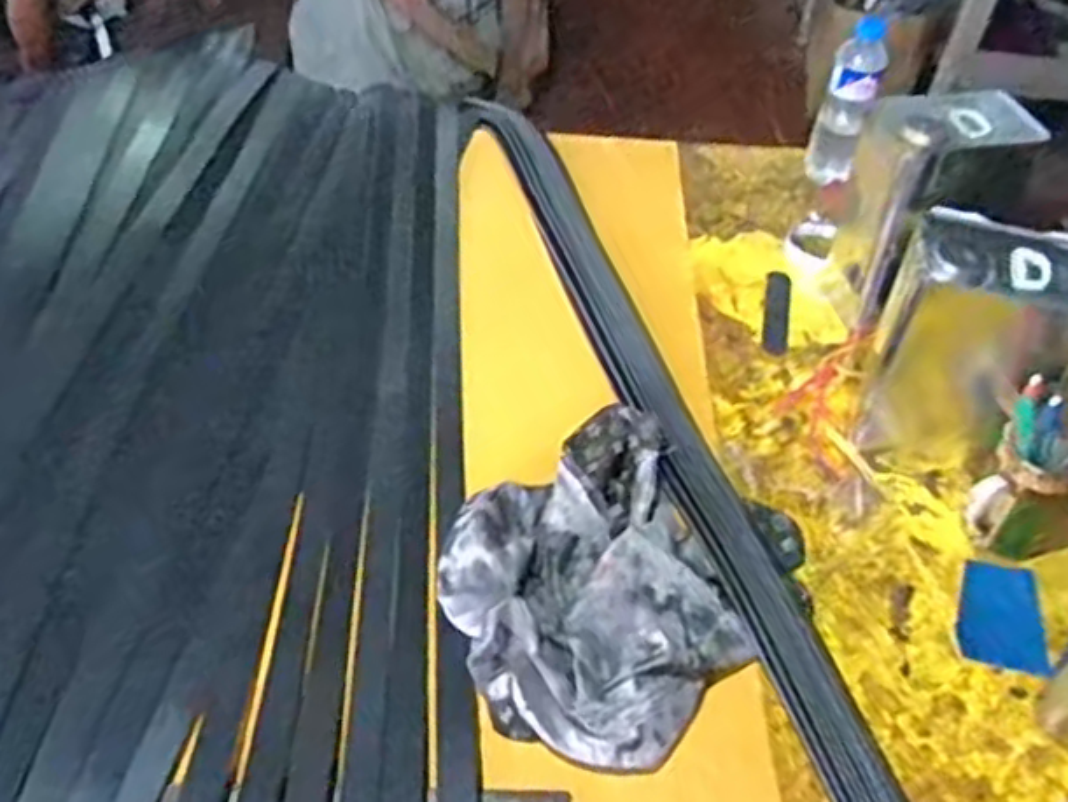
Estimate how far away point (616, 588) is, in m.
0.813
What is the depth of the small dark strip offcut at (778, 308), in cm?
113.4
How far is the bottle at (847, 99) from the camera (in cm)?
125.6
